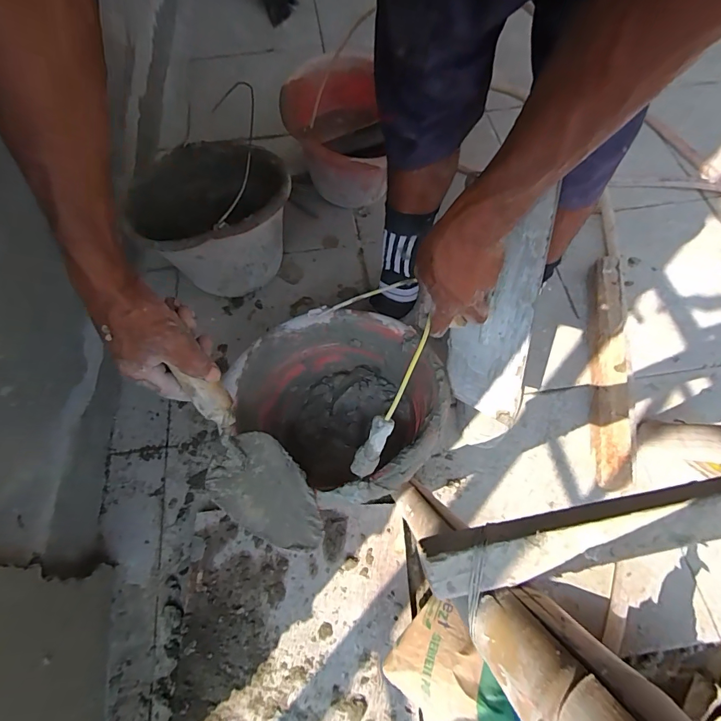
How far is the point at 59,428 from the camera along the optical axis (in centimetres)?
60.2

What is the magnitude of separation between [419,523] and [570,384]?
1.573 ft

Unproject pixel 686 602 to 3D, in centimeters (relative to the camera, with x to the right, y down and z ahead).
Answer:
(47.2, 34.9, 59.2)

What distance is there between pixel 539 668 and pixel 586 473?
0.591 metres

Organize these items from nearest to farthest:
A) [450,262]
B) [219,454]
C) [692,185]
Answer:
[450,262], [219,454], [692,185]

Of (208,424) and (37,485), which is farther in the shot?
(208,424)

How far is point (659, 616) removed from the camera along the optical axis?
1.910 feet

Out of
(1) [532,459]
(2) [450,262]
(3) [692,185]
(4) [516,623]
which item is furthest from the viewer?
(3) [692,185]

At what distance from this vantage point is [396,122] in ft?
1.729

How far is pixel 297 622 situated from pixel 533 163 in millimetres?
626

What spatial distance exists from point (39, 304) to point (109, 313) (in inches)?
13.95

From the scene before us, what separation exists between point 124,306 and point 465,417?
0.525 meters

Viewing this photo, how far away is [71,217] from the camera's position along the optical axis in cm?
30.1

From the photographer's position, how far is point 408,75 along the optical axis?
1.545ft

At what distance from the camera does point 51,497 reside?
570mm

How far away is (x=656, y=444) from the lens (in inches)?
25.51

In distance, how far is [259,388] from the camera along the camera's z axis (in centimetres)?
59.9

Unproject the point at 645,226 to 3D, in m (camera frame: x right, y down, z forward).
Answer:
(0.625, -0.295, 0.900)

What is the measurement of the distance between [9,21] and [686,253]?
1084mm

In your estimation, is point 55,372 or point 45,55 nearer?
point 45,55

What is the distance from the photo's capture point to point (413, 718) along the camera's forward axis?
542 millimetres

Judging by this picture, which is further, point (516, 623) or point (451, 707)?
point (451, 707)

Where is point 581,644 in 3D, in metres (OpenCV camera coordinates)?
(0.092, 0.118, 0.171)
